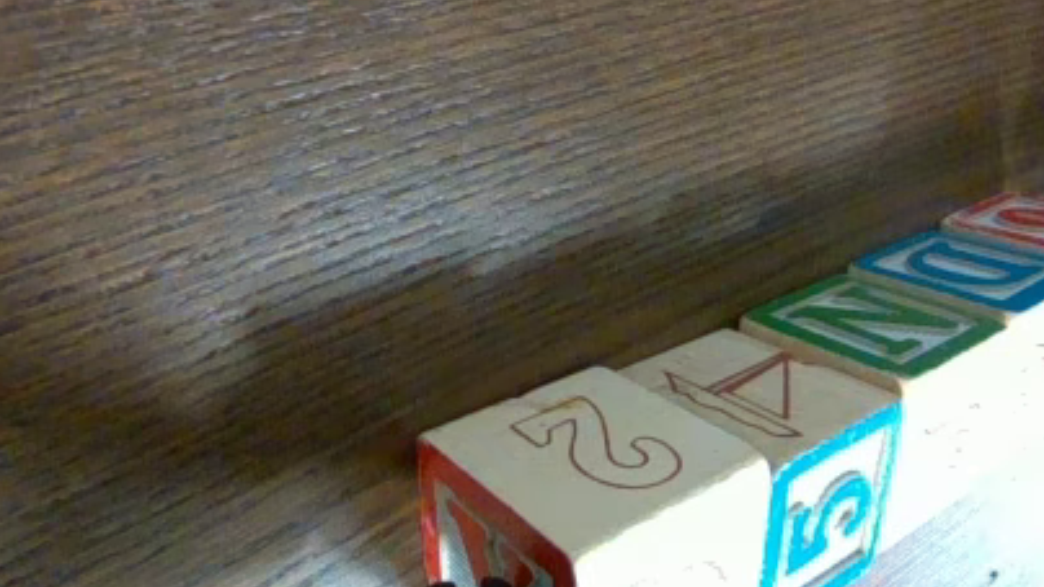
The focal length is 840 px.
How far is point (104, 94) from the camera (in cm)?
7.3
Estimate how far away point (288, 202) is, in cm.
8.6
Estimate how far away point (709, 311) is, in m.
0.132
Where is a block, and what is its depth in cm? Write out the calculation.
Location: (802, 412)
Endpoints: (733, 331), (853, 580)
Apparent span = sqrt((853 - 733)^2 + (580 - 331)^2) = 276 px
Actual span: about 4.0 cm
Distance = focal length * actual span / apparent span = 840 * 4.0 / 276 = 12.2 cm
